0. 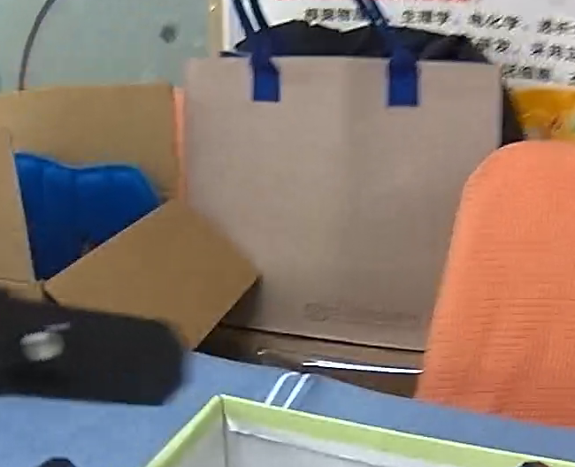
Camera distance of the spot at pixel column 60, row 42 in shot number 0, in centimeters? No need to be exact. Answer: Roughly 131 centimetres.
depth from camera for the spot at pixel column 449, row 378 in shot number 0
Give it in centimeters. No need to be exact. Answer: Somewhere near 69 centimetres.
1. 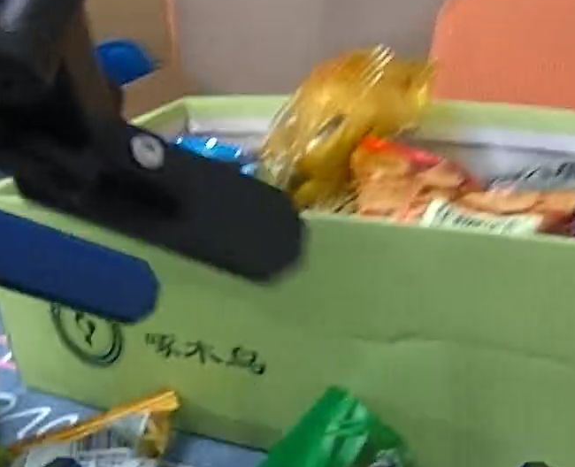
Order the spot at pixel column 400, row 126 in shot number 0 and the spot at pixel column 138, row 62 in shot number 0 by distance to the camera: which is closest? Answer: I'd say the spot at pixel column 400, row 126 in shot number 0.
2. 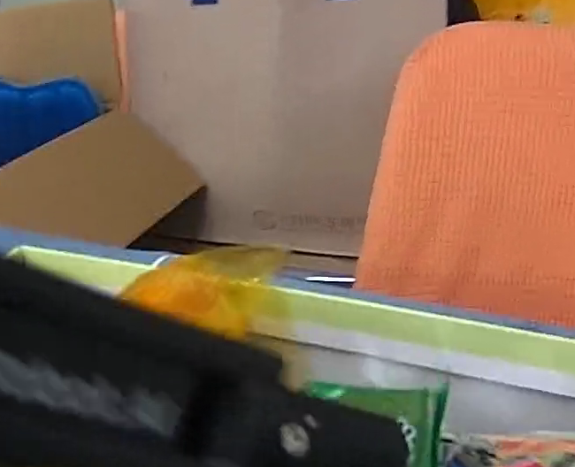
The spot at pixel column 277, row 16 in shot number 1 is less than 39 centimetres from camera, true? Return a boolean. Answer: False
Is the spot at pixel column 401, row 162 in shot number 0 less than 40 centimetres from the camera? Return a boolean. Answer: False
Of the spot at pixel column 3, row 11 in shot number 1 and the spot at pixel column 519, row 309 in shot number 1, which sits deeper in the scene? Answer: That's the spot at pixel column 519, row 309 in shot number 1.
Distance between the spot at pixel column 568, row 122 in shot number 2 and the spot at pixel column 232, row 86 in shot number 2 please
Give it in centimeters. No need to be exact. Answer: Just about 42 centimetres.
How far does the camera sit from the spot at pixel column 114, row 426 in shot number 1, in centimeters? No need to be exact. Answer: The spot at pixel column 114, row 426 in shot number 1 sits about 21 centimetres away.
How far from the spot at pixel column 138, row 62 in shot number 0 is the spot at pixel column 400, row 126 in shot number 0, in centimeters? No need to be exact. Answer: I'd say 66 centimetres.
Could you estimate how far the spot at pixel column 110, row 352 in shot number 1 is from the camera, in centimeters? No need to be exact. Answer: Maybe 24 centimetres.
